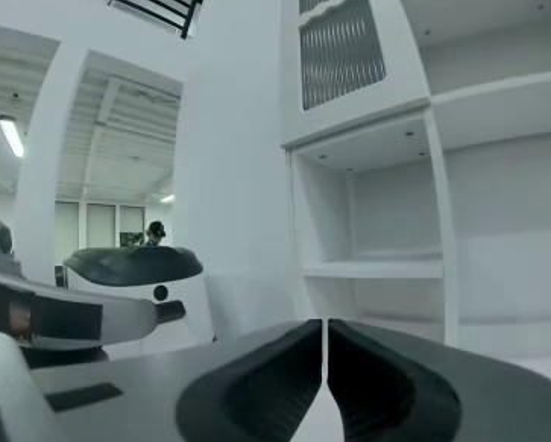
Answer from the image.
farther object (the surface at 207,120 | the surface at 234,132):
surface at 207,120
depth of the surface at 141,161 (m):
3.707
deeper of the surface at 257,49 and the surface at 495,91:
surface at 257,49
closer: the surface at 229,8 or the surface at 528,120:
surface at 528,120
